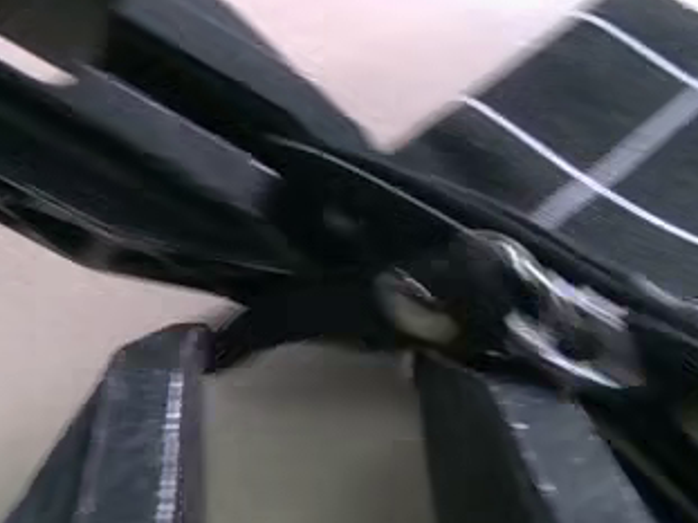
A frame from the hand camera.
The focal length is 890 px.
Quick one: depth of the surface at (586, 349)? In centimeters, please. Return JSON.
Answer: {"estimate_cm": 8.6}
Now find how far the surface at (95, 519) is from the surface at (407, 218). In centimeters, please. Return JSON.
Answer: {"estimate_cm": 4.6}
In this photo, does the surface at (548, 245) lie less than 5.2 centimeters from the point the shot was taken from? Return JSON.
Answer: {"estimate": false}
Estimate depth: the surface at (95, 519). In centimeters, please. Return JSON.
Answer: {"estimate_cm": 6.1}
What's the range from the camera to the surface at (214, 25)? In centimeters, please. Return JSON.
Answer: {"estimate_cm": 10.3}
